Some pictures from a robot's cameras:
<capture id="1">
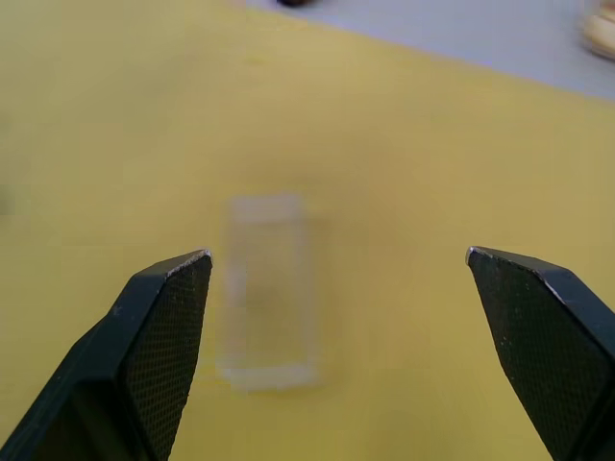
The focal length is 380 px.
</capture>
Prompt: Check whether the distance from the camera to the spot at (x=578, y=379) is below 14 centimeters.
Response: Yes.

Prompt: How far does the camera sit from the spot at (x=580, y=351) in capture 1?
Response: Roughly 6.1 centimeters.

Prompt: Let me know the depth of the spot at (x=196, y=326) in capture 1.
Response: 9.0 centimeters.

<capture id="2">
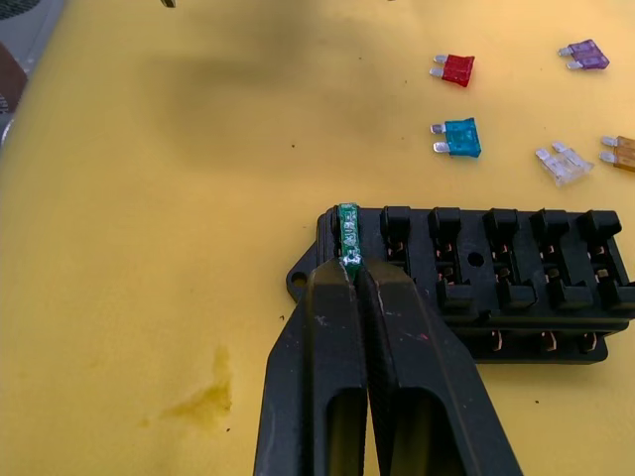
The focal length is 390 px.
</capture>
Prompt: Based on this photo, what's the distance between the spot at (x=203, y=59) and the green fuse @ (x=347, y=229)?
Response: About 12.8 centimeters apart.

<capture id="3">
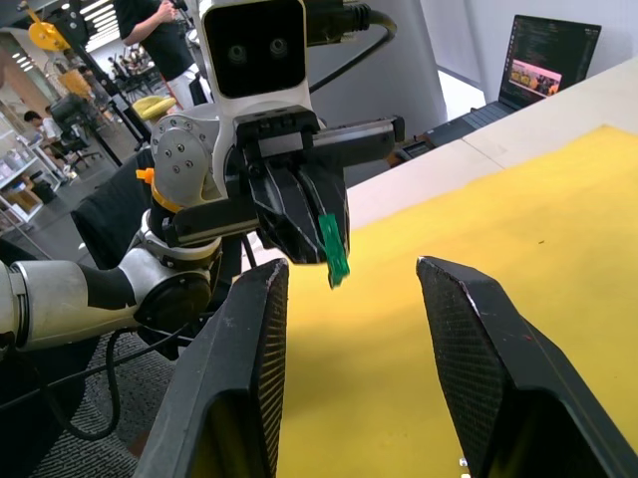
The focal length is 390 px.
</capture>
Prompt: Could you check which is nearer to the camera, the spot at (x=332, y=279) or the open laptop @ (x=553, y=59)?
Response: The spot at (x=332, y=279) is closer.

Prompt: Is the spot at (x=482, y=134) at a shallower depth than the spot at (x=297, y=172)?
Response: No.

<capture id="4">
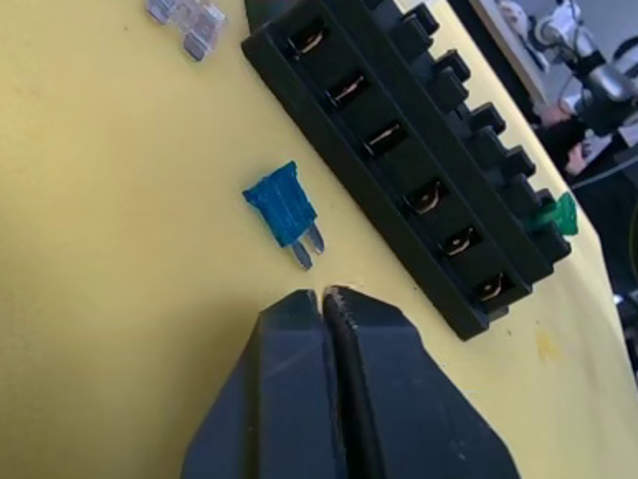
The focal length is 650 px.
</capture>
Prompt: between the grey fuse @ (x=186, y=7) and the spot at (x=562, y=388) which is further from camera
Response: Farther: the spot at (x=562, y=388)

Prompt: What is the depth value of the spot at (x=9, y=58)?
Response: It's about 9.0 centimeters away.

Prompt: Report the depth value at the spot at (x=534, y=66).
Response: That's 143.7 centimeters.

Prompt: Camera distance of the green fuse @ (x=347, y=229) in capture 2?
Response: It's roughly 11.0 centimeters from the lens.

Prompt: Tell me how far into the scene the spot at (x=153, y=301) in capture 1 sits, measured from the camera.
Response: 6.7 centimeters, roughly.

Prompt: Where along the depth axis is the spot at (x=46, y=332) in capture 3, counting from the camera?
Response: It's about 28.2 centimeters away.

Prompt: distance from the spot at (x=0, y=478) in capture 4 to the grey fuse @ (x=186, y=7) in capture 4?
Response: The distance is about 10.3 centimeters.

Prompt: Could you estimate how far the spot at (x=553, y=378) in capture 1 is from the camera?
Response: Estimated at 6.8 centimeters.

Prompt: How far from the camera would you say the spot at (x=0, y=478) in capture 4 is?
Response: The depth is 6.1 centimeters.

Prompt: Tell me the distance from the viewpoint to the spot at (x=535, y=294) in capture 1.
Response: Maybe 7.2 centimeters.

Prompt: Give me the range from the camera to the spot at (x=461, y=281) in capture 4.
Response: Roughly 17.3 centimeters from the viewpoint.

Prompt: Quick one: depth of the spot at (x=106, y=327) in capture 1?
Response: 6.2 centimeters, roughly.

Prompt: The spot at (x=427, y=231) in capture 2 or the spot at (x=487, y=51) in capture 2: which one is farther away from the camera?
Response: The spot at (x=487, y=51) in capture 2 is the farther one.

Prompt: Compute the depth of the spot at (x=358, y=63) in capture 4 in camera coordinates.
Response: Close to 15.5 centimeters.

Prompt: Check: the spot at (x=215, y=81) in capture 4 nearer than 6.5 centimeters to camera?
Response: No.

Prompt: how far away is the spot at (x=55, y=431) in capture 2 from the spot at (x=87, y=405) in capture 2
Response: Straight line: 1.0 centimeters.

